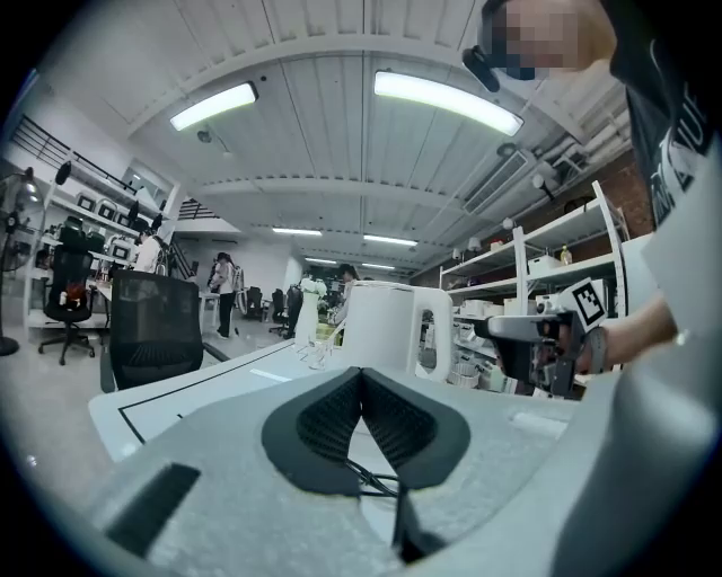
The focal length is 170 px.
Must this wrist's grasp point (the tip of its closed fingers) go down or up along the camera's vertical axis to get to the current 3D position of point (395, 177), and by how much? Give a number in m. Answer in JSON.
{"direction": "up", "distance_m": 1.709}

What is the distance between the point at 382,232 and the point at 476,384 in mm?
3839

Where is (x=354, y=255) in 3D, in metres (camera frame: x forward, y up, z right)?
(4.934, 0.857, -0.204)

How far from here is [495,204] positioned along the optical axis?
204.0cm

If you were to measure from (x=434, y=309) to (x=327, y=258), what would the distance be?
195.15 inches

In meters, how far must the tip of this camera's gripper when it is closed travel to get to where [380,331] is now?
0.16

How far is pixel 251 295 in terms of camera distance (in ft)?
15.97

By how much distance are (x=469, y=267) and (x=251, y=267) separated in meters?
5.68

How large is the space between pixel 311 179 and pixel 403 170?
149.7 centimetres

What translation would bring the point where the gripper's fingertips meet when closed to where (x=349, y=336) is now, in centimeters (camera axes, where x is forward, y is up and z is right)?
(18.3, -3.9, -3.0)

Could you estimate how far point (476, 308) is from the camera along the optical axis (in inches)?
83.63

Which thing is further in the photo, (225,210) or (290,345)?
(225,210)

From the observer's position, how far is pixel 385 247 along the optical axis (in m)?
4.67

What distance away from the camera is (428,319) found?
4.51 metres

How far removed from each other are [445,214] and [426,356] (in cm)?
280.9

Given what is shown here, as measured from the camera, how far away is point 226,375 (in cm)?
32.0

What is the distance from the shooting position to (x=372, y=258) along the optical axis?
493.4 cm

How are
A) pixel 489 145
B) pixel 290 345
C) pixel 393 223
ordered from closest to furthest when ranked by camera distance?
pixel 290 345 → pixel 489 145 → pixel 393 223

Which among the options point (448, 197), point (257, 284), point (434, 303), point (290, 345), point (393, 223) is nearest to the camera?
point (434, 303)

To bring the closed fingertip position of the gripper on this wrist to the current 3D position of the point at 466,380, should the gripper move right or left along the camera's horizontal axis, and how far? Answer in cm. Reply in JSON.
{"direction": "right", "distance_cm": 107.7}

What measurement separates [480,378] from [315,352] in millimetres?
2074

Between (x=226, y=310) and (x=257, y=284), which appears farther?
(x=257, y=284)

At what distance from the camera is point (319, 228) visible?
449.8 cm

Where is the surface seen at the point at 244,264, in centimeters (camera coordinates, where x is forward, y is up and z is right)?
(467.8, 62.8, -365.6)

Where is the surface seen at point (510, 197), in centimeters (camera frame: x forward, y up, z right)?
(179.9, 123.0, 210.4)

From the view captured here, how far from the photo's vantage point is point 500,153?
1.12 meters

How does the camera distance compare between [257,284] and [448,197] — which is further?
[257,284]
